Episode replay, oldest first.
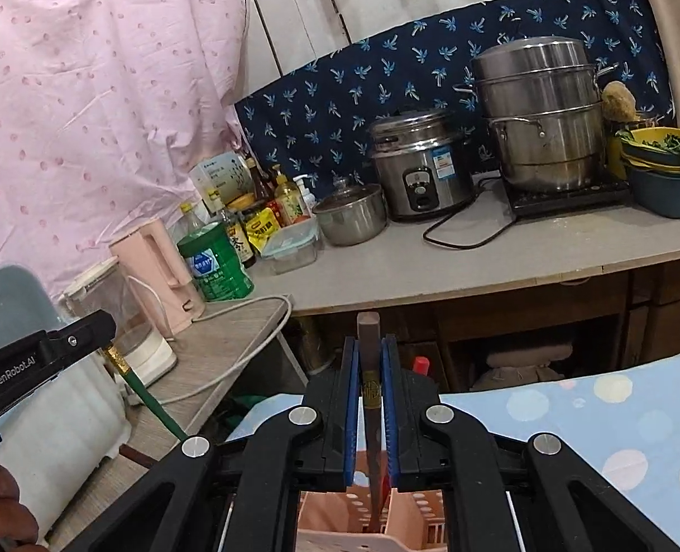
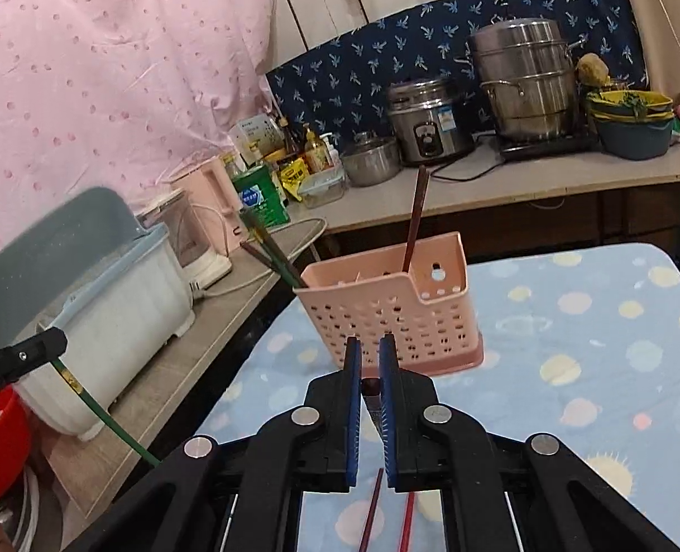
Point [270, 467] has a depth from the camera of 63 millimetres.
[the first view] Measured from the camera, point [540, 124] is 534 millimetres away.
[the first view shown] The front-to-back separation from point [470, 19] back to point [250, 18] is 290 millimetres.
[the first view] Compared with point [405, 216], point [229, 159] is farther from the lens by 298 millimetres.
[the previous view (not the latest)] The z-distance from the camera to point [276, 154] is 1205 millimetres.
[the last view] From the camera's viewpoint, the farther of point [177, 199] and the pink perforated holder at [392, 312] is point [177, 199].
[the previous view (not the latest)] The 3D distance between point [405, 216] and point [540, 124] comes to 405 millimetres.
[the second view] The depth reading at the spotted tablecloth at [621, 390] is 246 millimetres.
